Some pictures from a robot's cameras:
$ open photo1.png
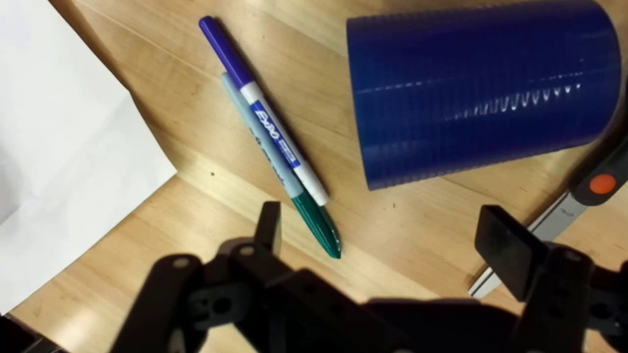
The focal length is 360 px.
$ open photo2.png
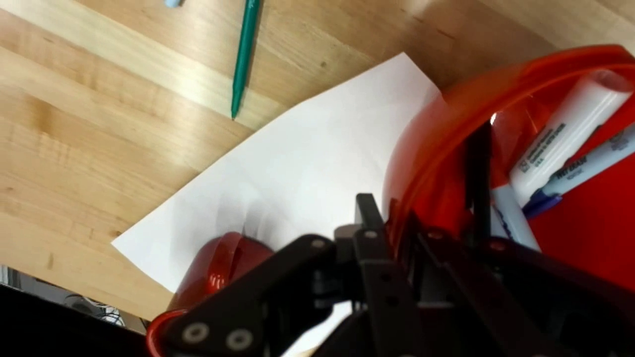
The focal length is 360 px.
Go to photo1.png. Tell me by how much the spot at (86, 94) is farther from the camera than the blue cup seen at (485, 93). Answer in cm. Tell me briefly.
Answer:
The spot at (86, 94) is 12.6 cm farther back.
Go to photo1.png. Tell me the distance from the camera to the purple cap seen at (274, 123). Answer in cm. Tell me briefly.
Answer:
Estimated at 22.3 cm.
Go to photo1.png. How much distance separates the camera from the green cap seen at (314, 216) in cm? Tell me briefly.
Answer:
23.9 cm.
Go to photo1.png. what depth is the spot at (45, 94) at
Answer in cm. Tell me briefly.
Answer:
That's 27.0 cm.
